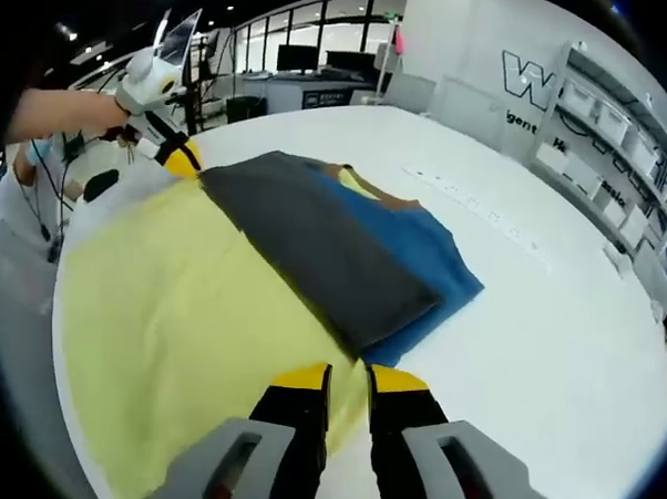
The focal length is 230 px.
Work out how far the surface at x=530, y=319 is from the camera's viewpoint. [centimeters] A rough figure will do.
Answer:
17 centimeters.
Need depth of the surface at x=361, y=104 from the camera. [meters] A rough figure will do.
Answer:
1.91 meters.
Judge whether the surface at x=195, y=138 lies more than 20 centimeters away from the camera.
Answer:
Yes.
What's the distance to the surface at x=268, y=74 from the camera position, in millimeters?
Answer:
2096 millimeters.
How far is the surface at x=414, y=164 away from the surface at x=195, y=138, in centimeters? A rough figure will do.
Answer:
50 centimeters.
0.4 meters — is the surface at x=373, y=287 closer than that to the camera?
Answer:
Yes.
